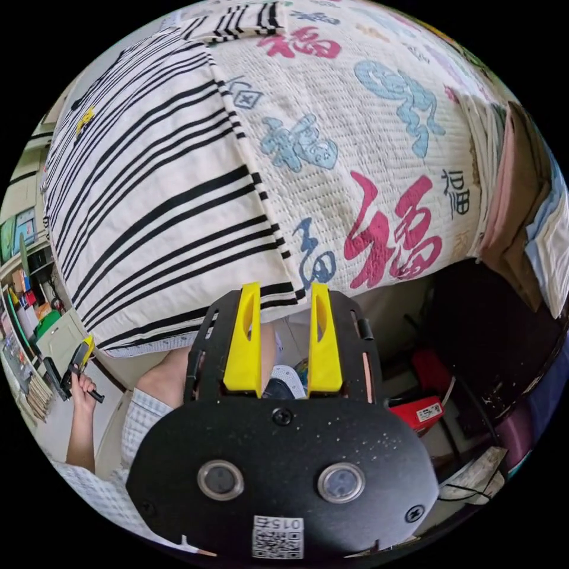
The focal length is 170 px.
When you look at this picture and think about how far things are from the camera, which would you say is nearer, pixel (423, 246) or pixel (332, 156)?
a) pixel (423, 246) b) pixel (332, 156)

b

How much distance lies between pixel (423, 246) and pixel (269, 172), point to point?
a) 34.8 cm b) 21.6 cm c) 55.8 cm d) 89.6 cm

b

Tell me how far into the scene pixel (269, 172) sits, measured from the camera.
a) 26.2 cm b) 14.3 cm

b

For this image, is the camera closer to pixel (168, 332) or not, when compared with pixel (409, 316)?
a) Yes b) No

a

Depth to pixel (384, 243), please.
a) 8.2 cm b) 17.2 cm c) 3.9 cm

b

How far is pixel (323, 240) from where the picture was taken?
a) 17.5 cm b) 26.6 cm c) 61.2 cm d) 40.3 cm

a

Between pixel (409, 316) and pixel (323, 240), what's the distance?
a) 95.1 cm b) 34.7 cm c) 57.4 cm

a

